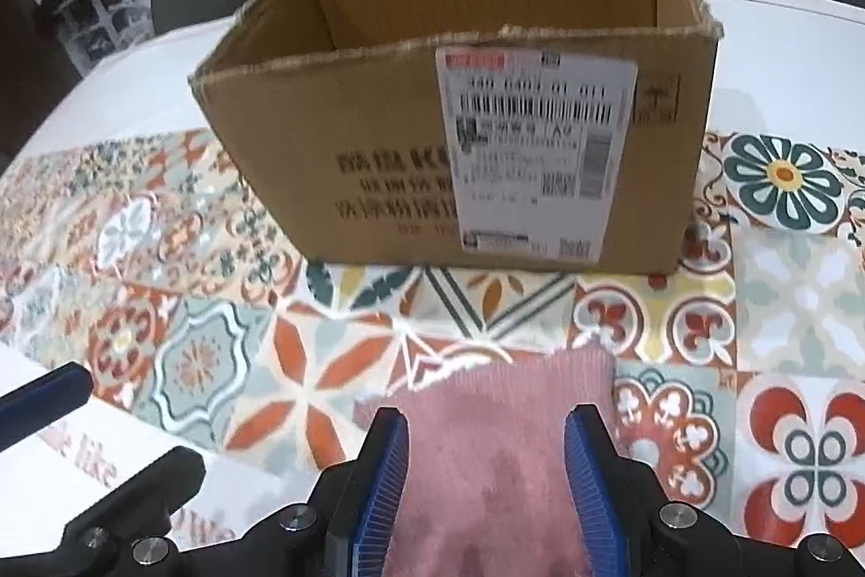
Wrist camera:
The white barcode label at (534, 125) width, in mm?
72 millimeters
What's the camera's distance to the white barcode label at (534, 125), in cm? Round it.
20 centimeters
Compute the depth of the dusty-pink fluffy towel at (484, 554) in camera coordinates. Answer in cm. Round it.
19 centimeters
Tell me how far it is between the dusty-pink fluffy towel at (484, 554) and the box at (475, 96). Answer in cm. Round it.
18 centimeters
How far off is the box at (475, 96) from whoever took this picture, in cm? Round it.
19 centimeters
